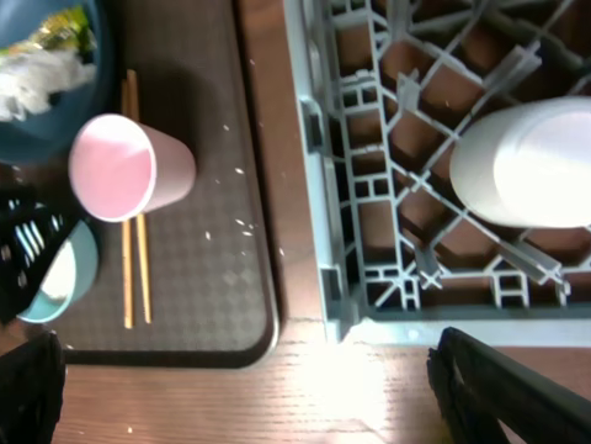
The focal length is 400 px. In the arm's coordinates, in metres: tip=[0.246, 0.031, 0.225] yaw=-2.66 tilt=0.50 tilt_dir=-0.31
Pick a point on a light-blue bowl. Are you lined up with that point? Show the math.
Light-blue bowl: at (46, 308)
Where the gripper would land: (332, 263)
Error right in the picture ≈ -0.300 m
Error up in the picture ≈ -0.081 m
Picture right, in the arm's axes = (cos(yaw), sin(yaw)) = (cos(-2.66), sin(-2.66)) = (-0.886, -0.463)
Picture up, in the arm's axes = (-sin(yaw), cos(yaw)) = (0.463, -0.886)
Move = error right × picture right + error up × picture up = -0.300 × (-0.886, -0.463) + (-0.081) × (0.463, -0.886) = (0.228, 0.211) m
New position = tip + move = (0.246, 0.031) + (0.228, 0.211) = (0.474, 0.242) m
Distance to move = √(0.228² + 0.211²) = 0.311 m
Lined up (within 0.02 m)? 0.311 ≥ 0.02, so no
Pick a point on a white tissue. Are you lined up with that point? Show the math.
White tissue: at (8, 93)
Where the gripper would land: (332, 263)
Error right in the picture ≈ -0.321 m
Error up in the picture ≈ 0.134 m
Picture right, in the arm's axes = (cos(yaw), sin(yaw)) = (cos(-2.66), sin(-2.66)) = (-0.886, -0.463)
Picture up, in the arm's axes = (-sin(yaw), cos(yaw)) = (0.463, -0.886)
Move = error right × picture right + error up × picture up = -0.321 × (-0.886, -0.463) + 0.134 × (0.463, -0.886) = (0.346, 0.030) m
New position = tip + move = (0.246, 0.031) + (0.346, 0.030) = (0.592, 0.061) m
Distance to move = √(0.346² + 0.030²) = 0.347 m
Lined up (within 0.02 m)? 0.347 ≥ 0.02, so no
